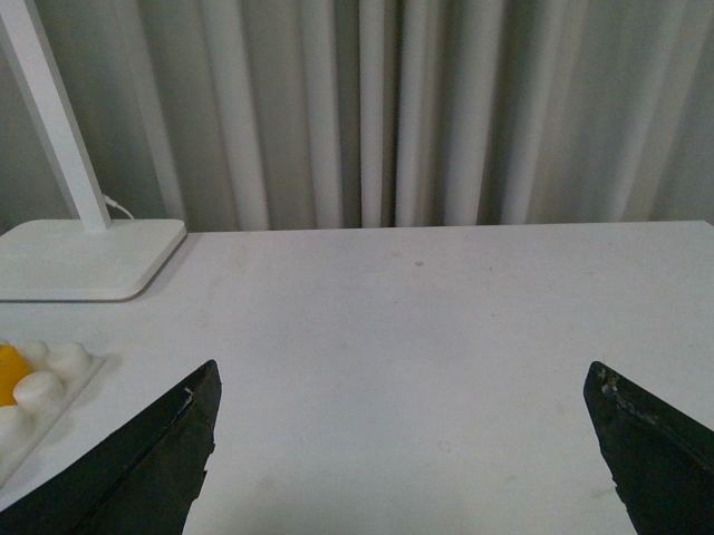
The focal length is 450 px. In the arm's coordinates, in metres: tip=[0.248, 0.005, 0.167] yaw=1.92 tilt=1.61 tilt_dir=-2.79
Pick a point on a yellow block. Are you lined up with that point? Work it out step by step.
Yellow block: pixel (13, 367)
Going straight down, the gripper lands: below the image
Error right in the image ≈ -0.248 m
Error up in the image ≈ 0.156 m
Image right, in the arm's axes = (cos(yaw), sin(yaw)) = (cos(1.92), sin(1.92)) = (-0.342, 0.940)
Image up, in the arm's axes = (-sin(yaw), cos(yaw)) = (-0.940, -0.342)
Move = error right × image right + error up × image up = -0.248 × (-0.342, 0.940) + 0.156 × (-0.940, -0.342) = (-0.062, -0.286) m
Target = tip + move = (0.248, 0.005) + (-0.062, -0.286) = (0.186, -0.281) m
Distance to move = √((-0.062)² + (-0.286)²) = 0.293 m
Lined up (within 0.02 m)? 0.293 ≥ 0.02, so no
